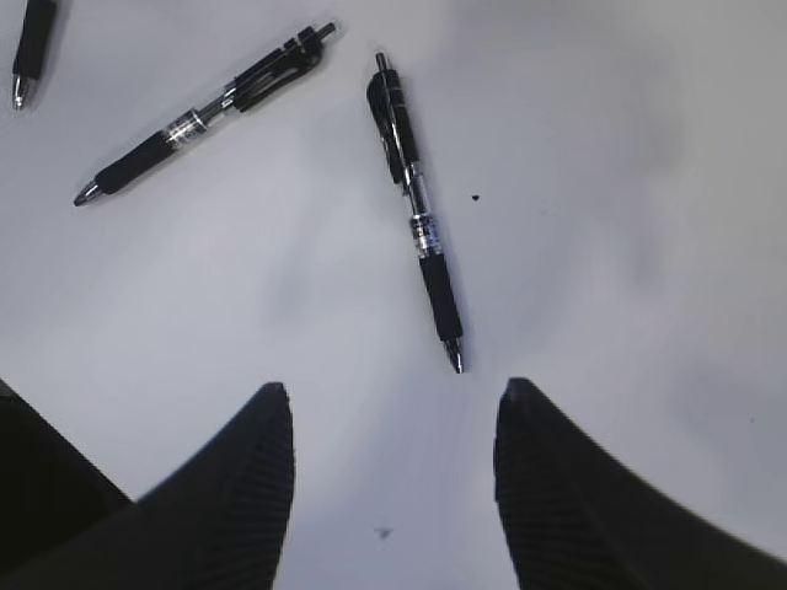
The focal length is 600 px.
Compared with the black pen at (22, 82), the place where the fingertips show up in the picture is lower.
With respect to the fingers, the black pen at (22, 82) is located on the left.
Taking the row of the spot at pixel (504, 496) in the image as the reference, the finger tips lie above it.
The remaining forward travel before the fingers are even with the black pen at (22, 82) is 205 millimetres.
